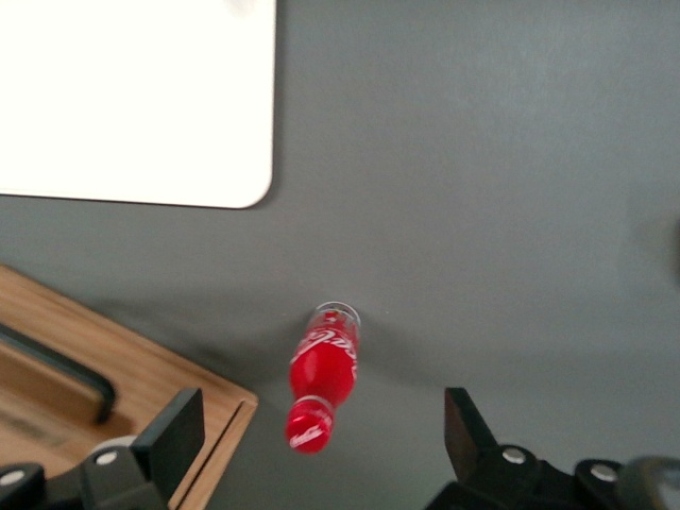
What's the range from the camera to the cream-white tray at (128, 96)? Give it in cm.
Answer:
It's roughly 38.9 centimeters from the lens.
Range to the coke bottle at (322, 374)? Give it in cm.
Answer:
30.0 centimeters from the camera.
I want the one farther from the camera, the point at (322, 338) or the point at (276, 205).
Answer:
Probably the point at (276, 205).
How far from the coke bottle at (322, 374) is the cream-white tray at (128, 96)? Give it in cm.
Answer:
That's roughly 32.0 centimeters.
How far off is the point at (152, 115) from whoever took this picture? Give it in cm.
Answer:
39.2 centimeters from the camera.
